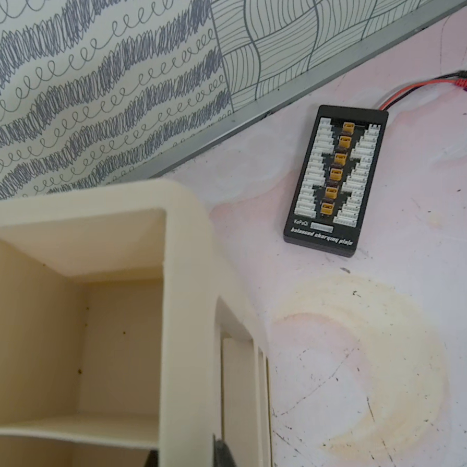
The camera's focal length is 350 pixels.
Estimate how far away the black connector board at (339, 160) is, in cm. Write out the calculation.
Actual span ≈ 14.4 cm
Opposite edges: (317, 249), (352, 108)
Apparent span = √((352 - 317)² + (249 - 108)²) = 145 px
Distance = focal length × actual span / apparent span = 350 × 14.4 / 145 = 34.8 cm
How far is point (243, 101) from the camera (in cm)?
43.0
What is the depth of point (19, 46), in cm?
28.6
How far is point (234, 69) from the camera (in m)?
0.38
